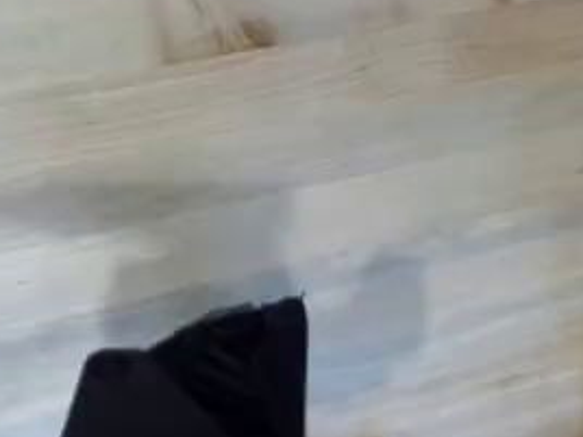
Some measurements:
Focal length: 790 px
Query: What depth would a depth sensor at the camera report for the surface at (323, 322)? Tell me briefly.
Result: 51.0cm from the camera.
Query: At what distance from the camera does the surface at (246, 61) appear? Tell me briefly.
Result: Somewhere near 50.5cm.
Query: What's the distance from my viewpoint to the surface at (394, 381)? Tell me briefly.
Result: 52.0cm.
